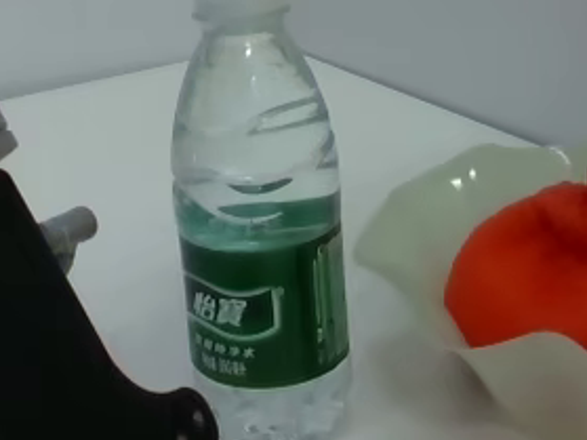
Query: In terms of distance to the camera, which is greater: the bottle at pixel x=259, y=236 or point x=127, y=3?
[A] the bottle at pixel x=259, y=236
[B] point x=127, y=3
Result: B
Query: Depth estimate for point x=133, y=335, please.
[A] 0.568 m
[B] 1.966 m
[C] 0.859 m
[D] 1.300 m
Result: A
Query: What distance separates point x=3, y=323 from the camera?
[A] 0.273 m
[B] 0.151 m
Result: A
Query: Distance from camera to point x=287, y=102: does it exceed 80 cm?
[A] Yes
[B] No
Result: B
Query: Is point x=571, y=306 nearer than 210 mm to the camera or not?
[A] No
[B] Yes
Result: A
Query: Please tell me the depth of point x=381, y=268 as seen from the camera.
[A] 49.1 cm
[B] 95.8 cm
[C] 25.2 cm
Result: A
